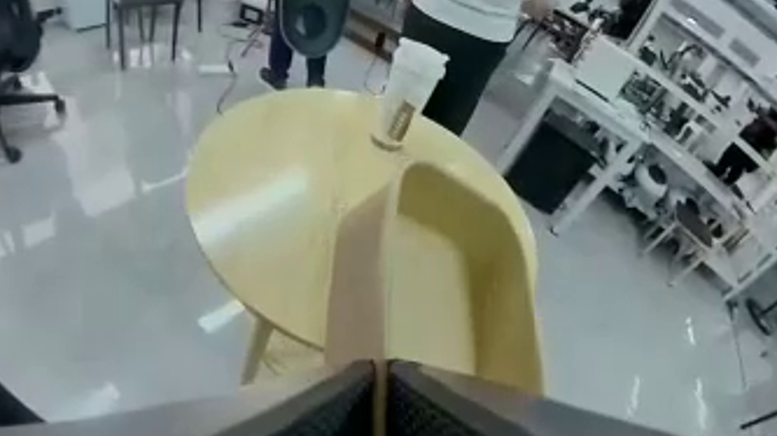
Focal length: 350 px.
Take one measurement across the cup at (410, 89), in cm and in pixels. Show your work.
Actual size ≈ 18.6 cm
Edge pixels: (391, 147), (425, 45)
Size in pixels = √((425 - 391)² + (147 - 45)²) = 108 px
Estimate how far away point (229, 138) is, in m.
0.54
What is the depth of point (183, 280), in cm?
108.1
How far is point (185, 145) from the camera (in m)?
1.53
